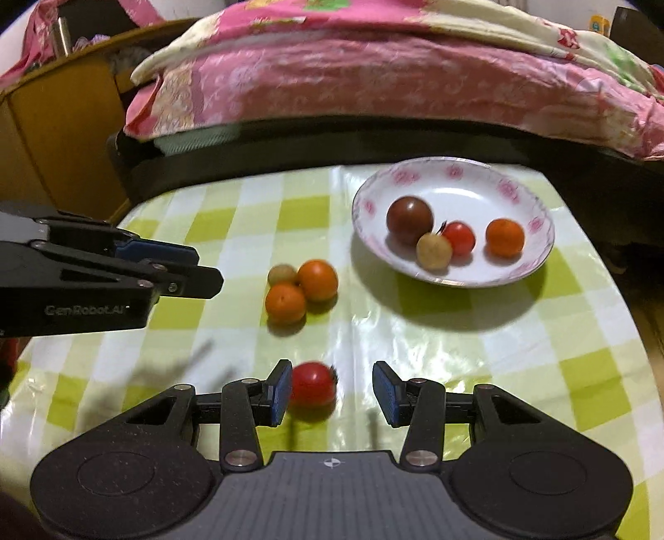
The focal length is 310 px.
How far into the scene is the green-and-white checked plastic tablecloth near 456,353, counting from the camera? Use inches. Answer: The green-and-white checked plastic tablecloth near 456,353 sits about 7.8 inches away.
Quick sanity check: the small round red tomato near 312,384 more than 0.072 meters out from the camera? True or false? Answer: true
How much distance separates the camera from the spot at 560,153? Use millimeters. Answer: Approximately 299 millimeters.
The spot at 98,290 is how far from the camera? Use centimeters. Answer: It's about 8.6 centimeters away.
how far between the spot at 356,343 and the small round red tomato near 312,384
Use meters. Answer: About 0.065 meters.
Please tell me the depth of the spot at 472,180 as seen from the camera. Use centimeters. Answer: 29.2 centimeters from the camera.
